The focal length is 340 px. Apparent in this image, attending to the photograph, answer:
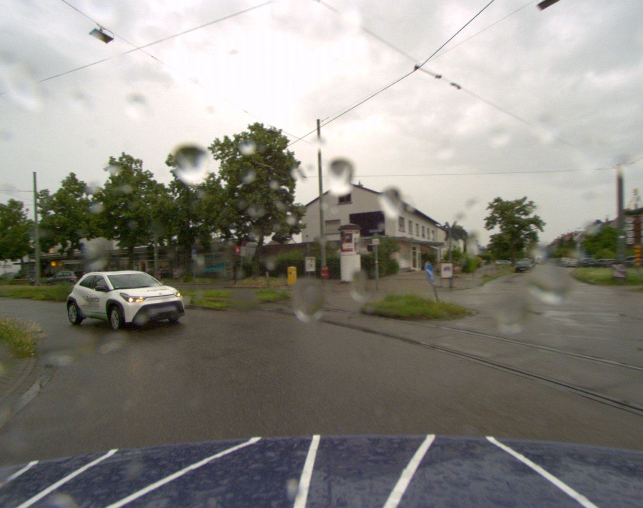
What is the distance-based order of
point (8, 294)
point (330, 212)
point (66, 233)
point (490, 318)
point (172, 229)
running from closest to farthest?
point (490, 318) → point (8, 294) → point (172, 229) → point (330, 212) → point (66, 233)

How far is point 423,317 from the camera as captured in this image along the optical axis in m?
8.86

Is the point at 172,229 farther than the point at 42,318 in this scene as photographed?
Yes

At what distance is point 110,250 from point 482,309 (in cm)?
4649

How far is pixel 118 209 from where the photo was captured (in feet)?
105

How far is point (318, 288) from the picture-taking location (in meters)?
22.3

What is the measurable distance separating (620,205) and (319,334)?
20019mm

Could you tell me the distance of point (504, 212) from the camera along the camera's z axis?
6004 centimetres

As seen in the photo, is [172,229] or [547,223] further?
[547,223]

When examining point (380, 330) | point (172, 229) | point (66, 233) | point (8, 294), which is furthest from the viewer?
point (66, 233)

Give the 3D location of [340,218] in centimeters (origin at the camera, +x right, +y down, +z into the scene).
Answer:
(177, -345, 3398)

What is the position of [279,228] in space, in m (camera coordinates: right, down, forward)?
(-3.22, -1.89, 25.43)

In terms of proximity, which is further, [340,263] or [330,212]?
[330,212]

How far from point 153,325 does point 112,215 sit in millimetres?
28259

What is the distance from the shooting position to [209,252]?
3735 cm

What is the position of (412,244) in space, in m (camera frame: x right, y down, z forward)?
(9.62, -1.02, 36.18)

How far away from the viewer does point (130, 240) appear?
33.4 metres

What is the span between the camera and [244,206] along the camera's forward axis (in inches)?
996

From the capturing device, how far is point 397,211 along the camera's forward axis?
3183 cm

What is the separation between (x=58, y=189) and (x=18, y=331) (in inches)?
1616

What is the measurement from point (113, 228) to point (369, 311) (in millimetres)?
31950

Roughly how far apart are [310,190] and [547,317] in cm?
1831

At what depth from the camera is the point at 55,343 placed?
783cm
